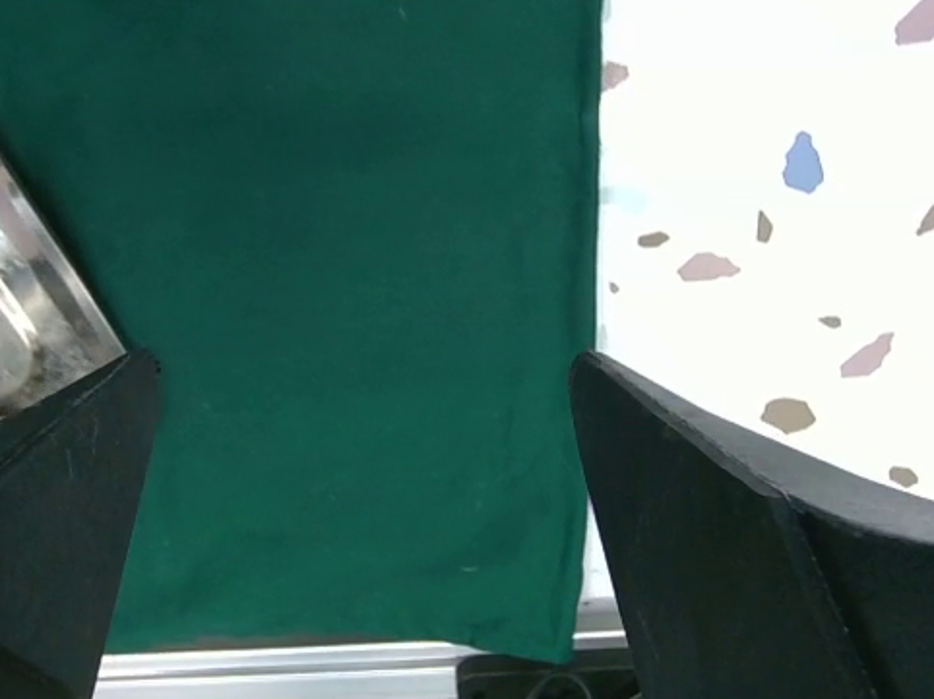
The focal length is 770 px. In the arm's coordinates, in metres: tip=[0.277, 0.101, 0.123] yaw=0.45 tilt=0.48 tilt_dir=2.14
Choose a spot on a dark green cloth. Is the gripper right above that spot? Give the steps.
Dark green cloth: at (274, 45)
Where the gripper would land: (389, 198)
Error right in the image ≈ -0.035 m
Error up in the image ≈ 0.049 m
Image right, in the arm's axes = (cos(yaw), sin(yaw)) = (cos(0.45), sin(0.45)) = (0.900, 0.435)
Image up, in the arm's axes = (-sin(yaw), cos(yaw)) = (-0.435, 0.900)
Move = error right * image right + error up * image up = -0.035 * (0.900, 0.435) + 0.049 * (-0.435, 0.900) = (-0.053, 0.029) m
Goal = tip + move = (0.277, 0.101) + (-0.053, 0.029) = (0.224, 0.130) m
Distance to move = sqrt((-0.053)^2 + 0.029^2) = 0.060 m
Lined up (within 0.02 m)? 0.060 >= 0.02, so no
